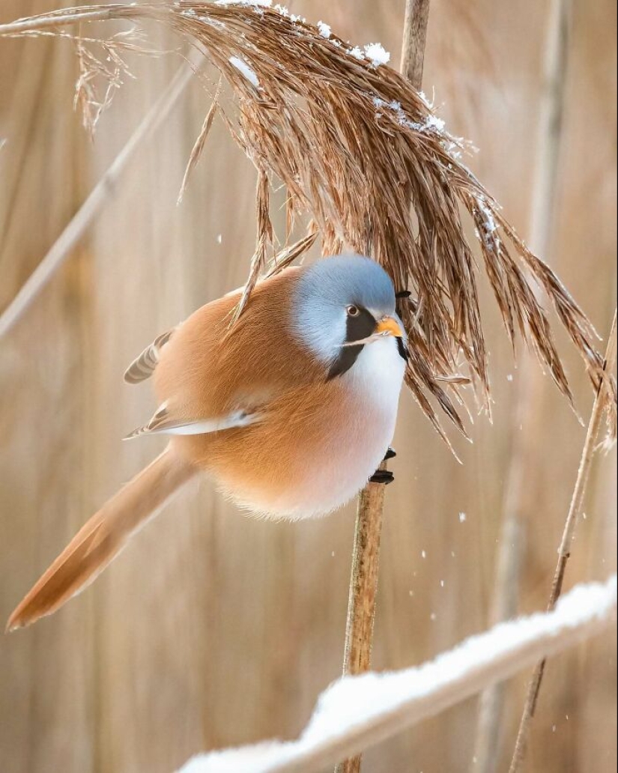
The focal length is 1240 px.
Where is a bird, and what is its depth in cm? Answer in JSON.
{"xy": [258, 409], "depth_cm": 34.8}
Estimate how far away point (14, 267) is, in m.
0.317
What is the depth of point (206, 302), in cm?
35.1
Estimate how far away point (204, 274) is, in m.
0.352
